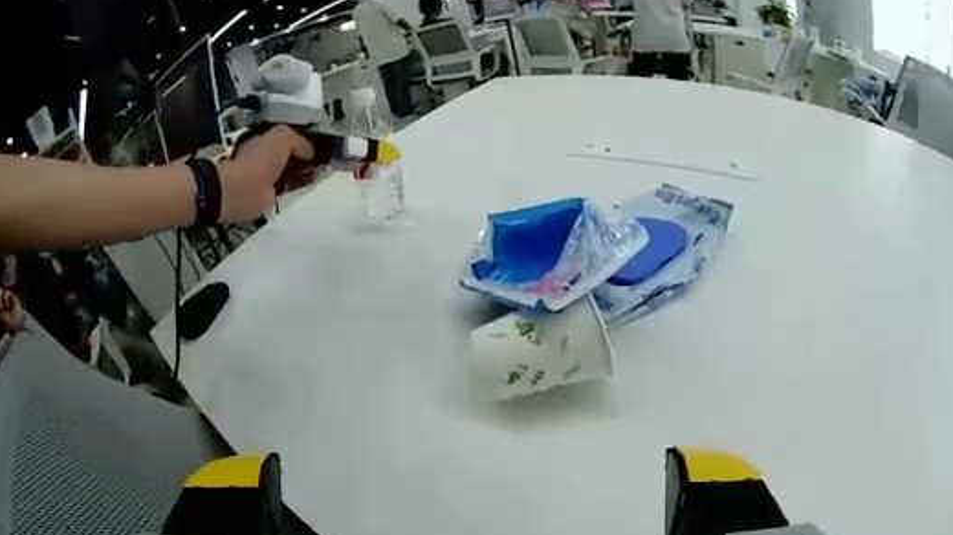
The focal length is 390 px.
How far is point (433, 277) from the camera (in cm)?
38.9
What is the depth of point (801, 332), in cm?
23.1
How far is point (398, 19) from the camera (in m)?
2.74
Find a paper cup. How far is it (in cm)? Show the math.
Pixel: (526, 354)
Endpoints: (471, 365), (607, 335)
Span in the image = √((607 − 471)² + (365 − 335)²) = 139 px
True span ≈ 8.5 cm
Depth = focal length × true span / span in the image = 390 × 8.5 / 139 = 23.8 cm
